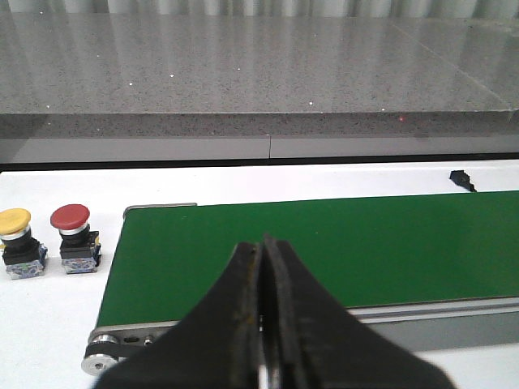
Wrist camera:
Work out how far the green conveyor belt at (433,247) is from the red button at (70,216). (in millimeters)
Around 375 mm.
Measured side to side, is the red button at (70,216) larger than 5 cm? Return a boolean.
False
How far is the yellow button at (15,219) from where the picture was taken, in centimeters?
Around 41.6 cm.
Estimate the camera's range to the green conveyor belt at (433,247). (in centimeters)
Around 40.1 cm.
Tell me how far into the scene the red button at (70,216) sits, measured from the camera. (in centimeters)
Around 42.2 cm.
